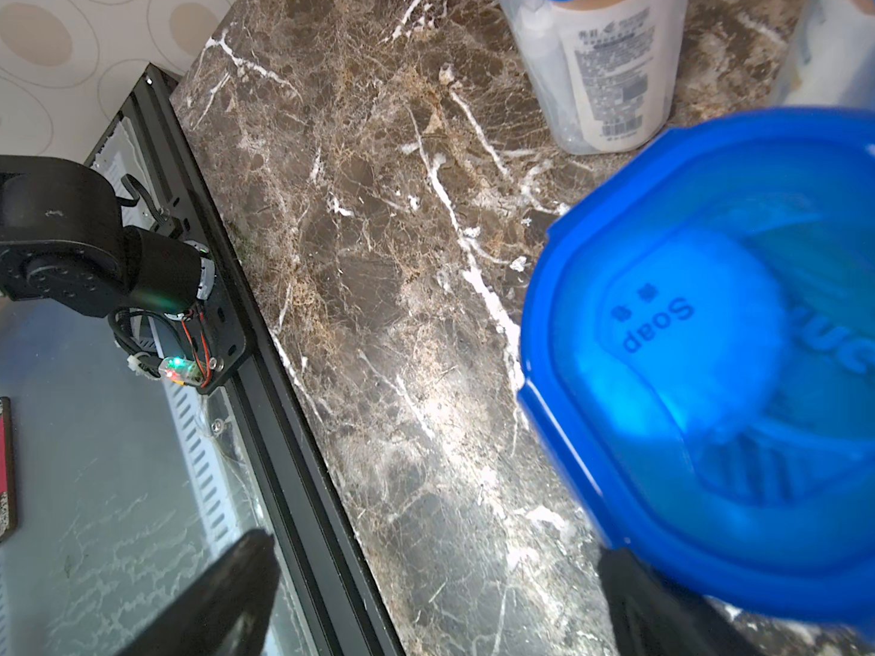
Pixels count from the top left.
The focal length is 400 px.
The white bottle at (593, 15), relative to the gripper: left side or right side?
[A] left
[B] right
[B] right
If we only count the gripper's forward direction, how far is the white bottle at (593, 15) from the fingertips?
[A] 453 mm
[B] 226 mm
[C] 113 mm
[C] 113 mm
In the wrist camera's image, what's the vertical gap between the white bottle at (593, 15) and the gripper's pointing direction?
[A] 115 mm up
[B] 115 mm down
[A] 115 mm up
